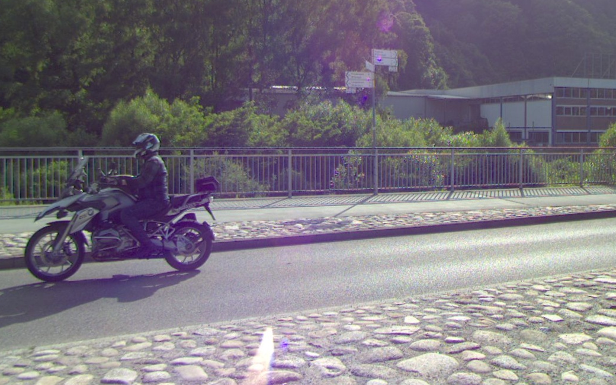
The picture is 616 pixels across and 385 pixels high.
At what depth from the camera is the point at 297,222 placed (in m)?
10.6

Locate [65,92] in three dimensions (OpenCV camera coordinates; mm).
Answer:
(-27719, -11066, 68271)

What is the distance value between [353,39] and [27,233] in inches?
2843

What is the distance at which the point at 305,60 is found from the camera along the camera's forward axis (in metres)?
75.5

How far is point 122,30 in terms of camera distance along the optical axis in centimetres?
7122

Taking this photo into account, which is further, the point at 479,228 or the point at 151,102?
the point at 151,102

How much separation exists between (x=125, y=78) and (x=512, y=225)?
6366 centimetres

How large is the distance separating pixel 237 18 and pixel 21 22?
2345cm

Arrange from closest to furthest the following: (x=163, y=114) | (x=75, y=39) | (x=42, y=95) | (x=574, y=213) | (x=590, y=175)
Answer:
(x=574, y=213) → (x=590, y=175) → (x=163, y=114) → (x=42, y=95) → (x=75, y=39)

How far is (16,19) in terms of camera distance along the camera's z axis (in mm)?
64838

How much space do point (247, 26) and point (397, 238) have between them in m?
67.8

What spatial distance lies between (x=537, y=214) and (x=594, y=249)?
11.5 feet

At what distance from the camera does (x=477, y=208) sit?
12719 millimetres

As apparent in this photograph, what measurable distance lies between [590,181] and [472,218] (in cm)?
1034

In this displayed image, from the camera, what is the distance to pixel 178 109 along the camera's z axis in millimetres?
45697

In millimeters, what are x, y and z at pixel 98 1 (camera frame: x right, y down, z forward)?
(-25496, -22403, 71292)

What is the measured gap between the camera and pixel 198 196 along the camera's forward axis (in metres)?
7.59

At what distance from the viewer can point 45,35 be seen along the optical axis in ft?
223

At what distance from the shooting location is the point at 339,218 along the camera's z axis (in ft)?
36.0

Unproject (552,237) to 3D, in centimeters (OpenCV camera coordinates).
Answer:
(413, 74, 970)

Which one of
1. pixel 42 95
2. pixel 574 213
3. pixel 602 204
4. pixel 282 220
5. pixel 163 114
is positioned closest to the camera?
pixel 282 220

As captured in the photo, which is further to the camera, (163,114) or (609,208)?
(163,114)

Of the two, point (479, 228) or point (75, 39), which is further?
point (75, 39)
